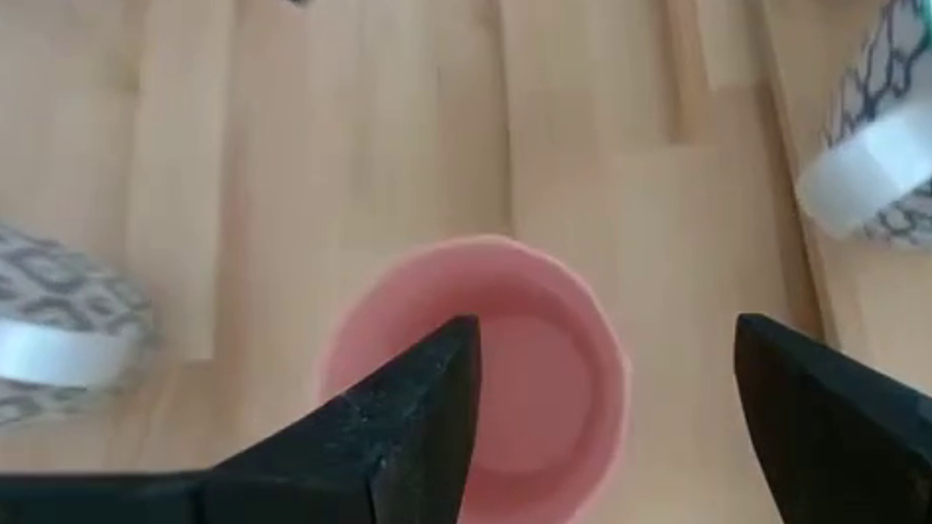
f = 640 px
Operator: If both were identical tools, which would look larger to this wrist camera, the grey-patterned mug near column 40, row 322 or the white handle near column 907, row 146?
Robot: the white handle
Operator: To crop the grey-patterned mug out of this picture while leaving the white handle in, which edge, left or right, should the crop come from?
Robot: left
Operator: Suppose a sheet of paper hides the photo's left half. Would most of the white handle be hidden?
Robot: no
Operator: If the camera moved only as far as the white handle is away, would it still fall short of the grey-patterned mug?
Robot: yes
Operator: Suppose the image is cut in two down the middle and only the left piece is saved. Is the grey-patterned mug in the saved piece?
Robot: yes
